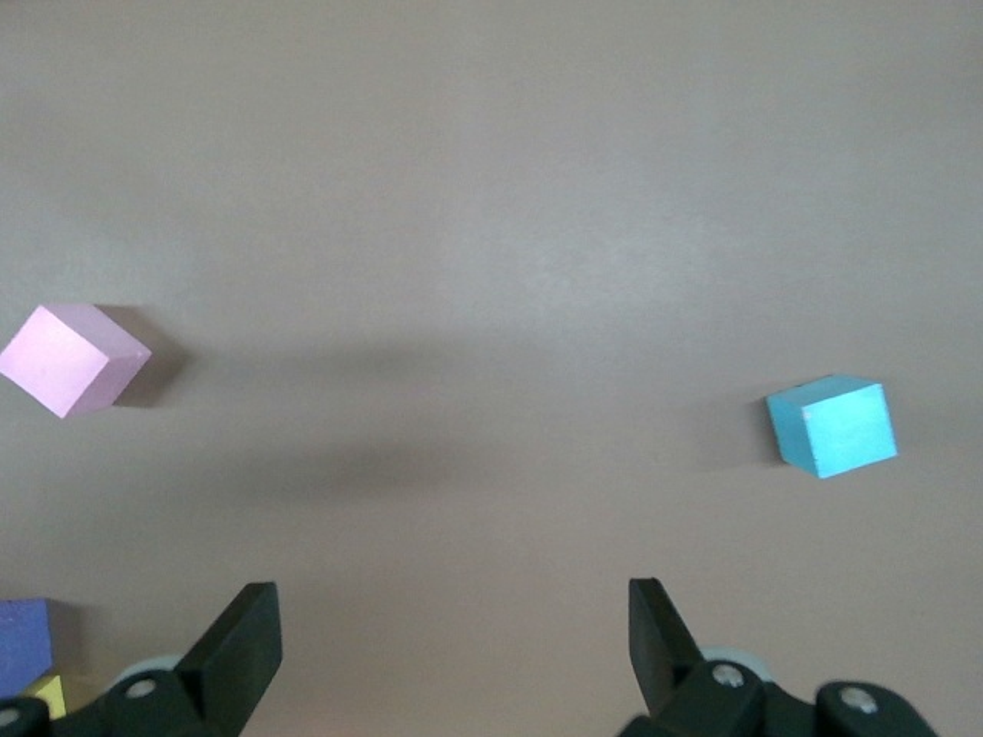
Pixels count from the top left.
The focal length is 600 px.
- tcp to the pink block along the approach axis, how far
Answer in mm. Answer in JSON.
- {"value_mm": 276}
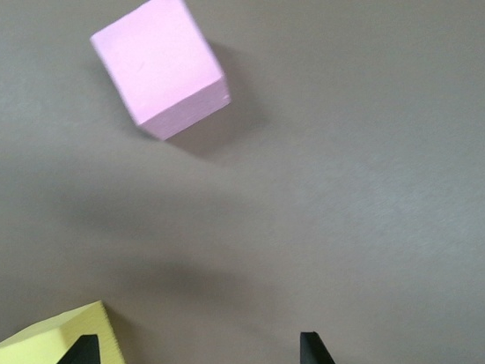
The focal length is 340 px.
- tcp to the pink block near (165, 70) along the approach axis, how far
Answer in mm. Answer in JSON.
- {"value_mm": 56}
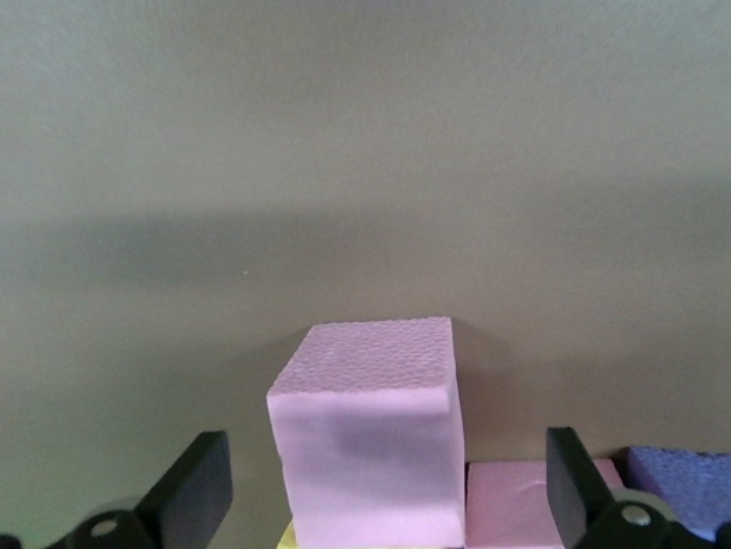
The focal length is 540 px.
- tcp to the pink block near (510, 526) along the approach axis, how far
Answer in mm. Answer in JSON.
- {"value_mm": 26}
